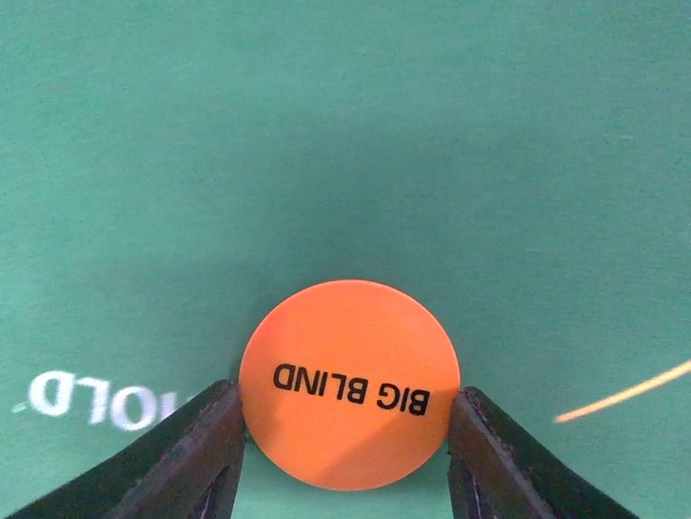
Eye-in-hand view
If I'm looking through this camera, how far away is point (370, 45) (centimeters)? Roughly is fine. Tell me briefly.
9cm or so.
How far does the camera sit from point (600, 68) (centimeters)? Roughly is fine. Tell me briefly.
Depth: 9cm.
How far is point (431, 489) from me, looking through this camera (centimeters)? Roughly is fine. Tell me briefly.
Roughly 10cm.
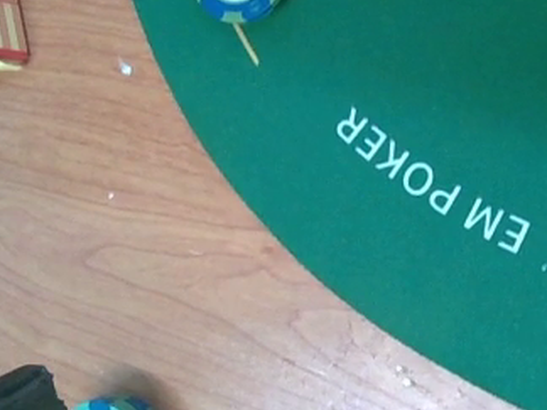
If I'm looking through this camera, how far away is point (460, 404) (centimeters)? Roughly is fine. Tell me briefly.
20cm or so.
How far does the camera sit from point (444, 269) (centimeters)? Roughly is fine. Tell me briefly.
Depth: 20cm.
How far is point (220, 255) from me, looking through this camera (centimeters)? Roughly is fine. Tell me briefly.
Roughly 25cm.
